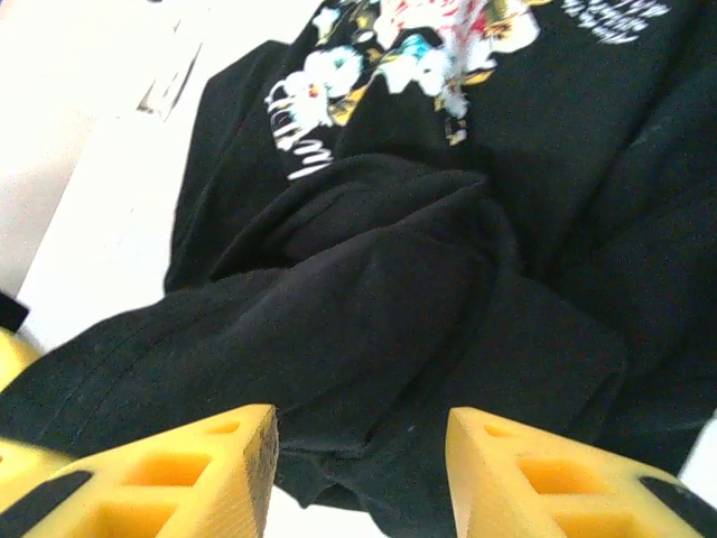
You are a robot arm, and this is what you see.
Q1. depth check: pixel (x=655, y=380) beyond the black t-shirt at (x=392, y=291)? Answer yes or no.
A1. Yes.

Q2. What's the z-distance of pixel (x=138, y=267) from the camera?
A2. About 44.7 cm.

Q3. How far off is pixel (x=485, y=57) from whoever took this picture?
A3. About 25.5 cm.

